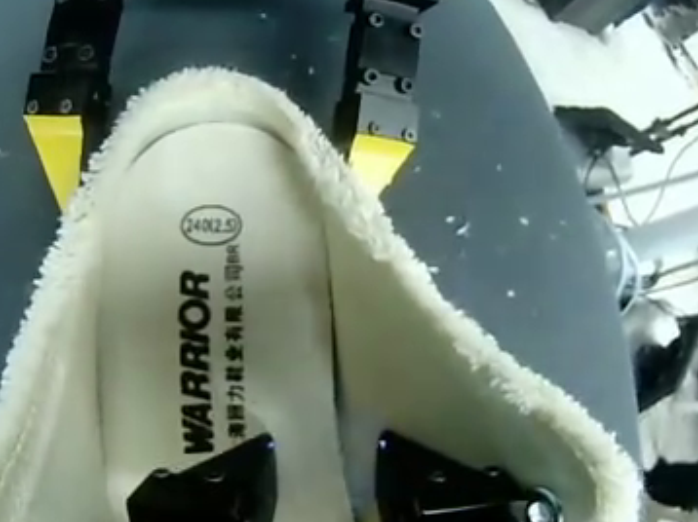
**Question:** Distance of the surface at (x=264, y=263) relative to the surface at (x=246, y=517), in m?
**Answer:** 0.068 m

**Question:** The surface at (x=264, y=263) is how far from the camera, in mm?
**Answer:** 115 mm

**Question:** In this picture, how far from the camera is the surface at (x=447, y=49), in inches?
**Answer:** 8.2 in

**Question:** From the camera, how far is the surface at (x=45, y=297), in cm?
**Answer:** 6.6 cm

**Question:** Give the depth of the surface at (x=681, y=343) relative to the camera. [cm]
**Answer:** 68.7 cm

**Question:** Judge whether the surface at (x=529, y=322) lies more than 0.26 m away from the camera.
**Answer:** No

